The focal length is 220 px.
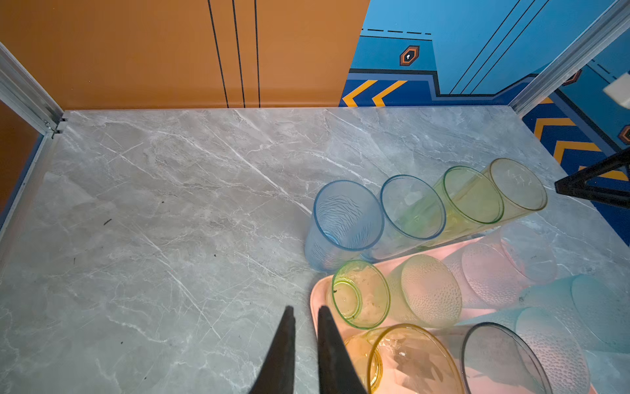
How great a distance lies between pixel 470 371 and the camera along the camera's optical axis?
0.209 meters

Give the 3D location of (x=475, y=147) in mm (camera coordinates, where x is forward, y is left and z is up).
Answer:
(552, -420, 107)

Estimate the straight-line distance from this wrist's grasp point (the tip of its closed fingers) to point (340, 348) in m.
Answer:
0.028

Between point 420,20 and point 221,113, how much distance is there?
445mm

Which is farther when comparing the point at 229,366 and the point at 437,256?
the point at 437,256

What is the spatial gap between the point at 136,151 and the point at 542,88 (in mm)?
1034

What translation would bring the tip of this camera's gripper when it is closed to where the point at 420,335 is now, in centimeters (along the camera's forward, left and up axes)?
(10.4, -10.2, -7.0)

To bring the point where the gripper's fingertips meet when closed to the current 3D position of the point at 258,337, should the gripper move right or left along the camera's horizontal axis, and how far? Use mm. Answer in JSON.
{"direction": "left", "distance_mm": 68}

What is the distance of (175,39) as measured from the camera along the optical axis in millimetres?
386

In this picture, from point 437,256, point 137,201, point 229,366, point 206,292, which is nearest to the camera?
point 229,366

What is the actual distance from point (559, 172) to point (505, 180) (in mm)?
395

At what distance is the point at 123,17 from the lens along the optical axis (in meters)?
0.348

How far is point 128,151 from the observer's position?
40.2 cm

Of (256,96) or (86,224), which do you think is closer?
(86,224)

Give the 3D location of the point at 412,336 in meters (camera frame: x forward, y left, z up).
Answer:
(0.203, -0.096, -0.123)

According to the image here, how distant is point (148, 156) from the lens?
1.323ft

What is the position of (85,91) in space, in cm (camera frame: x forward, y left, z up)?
(42.8, 43.2, 18.5)

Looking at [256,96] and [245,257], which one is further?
[256,96]

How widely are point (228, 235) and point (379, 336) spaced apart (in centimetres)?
25.7

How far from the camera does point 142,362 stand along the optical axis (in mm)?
269

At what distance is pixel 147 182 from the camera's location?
1.244 feet

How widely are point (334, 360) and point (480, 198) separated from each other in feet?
1.141

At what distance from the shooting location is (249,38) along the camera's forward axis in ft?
1.342

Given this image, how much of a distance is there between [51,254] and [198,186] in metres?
0.207

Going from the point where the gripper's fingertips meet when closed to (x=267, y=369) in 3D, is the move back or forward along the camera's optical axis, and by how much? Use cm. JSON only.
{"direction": "back", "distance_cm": 3.2}

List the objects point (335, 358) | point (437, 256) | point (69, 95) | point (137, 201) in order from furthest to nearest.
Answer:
point (69, 95) > point (437, 256) > point (137, 201) > point (335, 358)

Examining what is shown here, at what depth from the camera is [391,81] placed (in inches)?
21.59
